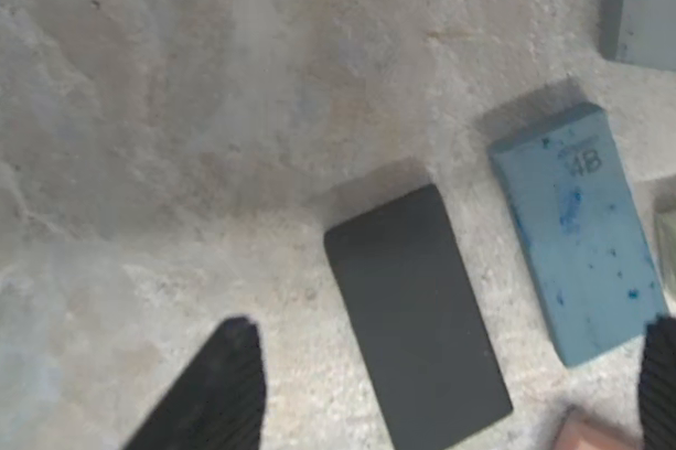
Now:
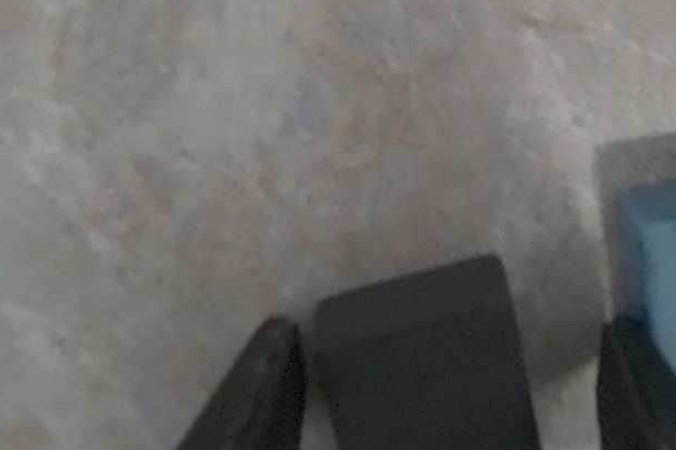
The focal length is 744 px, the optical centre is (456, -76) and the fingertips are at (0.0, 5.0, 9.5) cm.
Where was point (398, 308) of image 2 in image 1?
[376, 229]
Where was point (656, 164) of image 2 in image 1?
[523, 111]
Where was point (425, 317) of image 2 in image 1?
[393, 232]
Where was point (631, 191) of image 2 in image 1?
[509, 131]
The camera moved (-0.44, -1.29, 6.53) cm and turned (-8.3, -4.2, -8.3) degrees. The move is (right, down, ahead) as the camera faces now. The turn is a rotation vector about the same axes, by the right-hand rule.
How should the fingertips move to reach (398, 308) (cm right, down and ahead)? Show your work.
Match in image 1: (376, 229)
Lens distortion: small
Without the rotation = (376, 229) rotated by (8.3, 4.2, 8.3) degrees = (400, 98)
Shift in y = 98 - 308 = -210 px
Pixels from centre = 98 - (-76) = 174 px
Depth = (focal length * move down - pixels from centre * move ahead) / shift = (744 * (-1.29) - 174 * 6.53) / (-210) = (-959.76 - 1136.22) / (-210) = -2095.98 / (-210) = 10.0 cm
Right of the camera ≈ -0.8 cm
Down from the camera ≈ 4.8 cm
Offset = (right, down, depth) - fingertips = (-0.8, 4.8, 10.0) - (0.0, 5.0, 9.5) = (-0.8, -0.2, 0.5) cm
If I closed now, would that point be between the fingertips? maybe
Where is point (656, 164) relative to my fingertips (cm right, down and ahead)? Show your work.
Match in image 1: (523, 111)
Lens distortion: small
Without the rotation = (523, 111) rotated by (8.3, 4.2, 8.3) degrees = (556, 12)
Shift in y = 12 - 164 = -152 px
Pixels from centre = 12 - (-76) = 88 px
Depth = (focal length * move down - pixels from centre * move ahead) / shift = (744 * (-1.29) - 88 * 6.53) / (-152) = (-959.76 - 574.64) / (-152) = -1534.4 / (-152) = 10.1 cm
Right of the camera ≈ 2.7 cm
Down from the camera ≈ 3.1 cm
Offset = (right, down, depth) - fingertips = (2.7, 3.1, 10.1) - (0.0, 5.0, 9.5) = (2.7, -1.9, 0.6) cm
If I closed now, would that point be between the fingertips? maybe
